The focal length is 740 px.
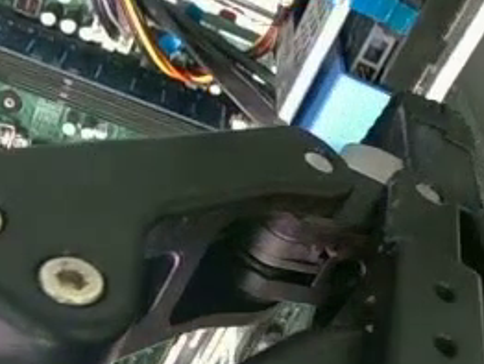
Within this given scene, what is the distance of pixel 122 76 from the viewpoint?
36.2 cm

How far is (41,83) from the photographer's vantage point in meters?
0.37

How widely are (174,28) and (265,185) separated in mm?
214

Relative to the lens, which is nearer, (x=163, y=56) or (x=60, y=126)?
(x=163, y=56)

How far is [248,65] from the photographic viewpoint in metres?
0.31

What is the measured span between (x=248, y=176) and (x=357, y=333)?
2.8 cm

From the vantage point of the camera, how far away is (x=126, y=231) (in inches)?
3.23

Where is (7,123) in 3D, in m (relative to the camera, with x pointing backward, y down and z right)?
(-0.398, -0.030, -0.116)

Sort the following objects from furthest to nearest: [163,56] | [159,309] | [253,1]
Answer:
[163,56], [253,1], [159,309]

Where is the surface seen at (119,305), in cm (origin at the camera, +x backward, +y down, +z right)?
(-7.3, 1.2, -1.1)

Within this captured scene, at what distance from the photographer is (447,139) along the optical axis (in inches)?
5.71

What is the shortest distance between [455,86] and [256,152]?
0.28 metres

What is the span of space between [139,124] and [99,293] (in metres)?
0.32

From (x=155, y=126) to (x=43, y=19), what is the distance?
0.238ft

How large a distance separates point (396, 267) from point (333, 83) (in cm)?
14.4

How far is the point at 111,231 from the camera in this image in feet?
0.27

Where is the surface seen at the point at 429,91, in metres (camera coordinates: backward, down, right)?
(-0.227, -0.029, 0.059)

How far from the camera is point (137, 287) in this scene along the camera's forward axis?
7.7 cm

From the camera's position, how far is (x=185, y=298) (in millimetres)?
108

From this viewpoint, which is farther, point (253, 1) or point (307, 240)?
point (253, 1)

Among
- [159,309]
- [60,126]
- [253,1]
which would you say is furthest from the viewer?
[60,126]

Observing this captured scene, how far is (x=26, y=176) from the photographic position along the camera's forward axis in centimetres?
8.3
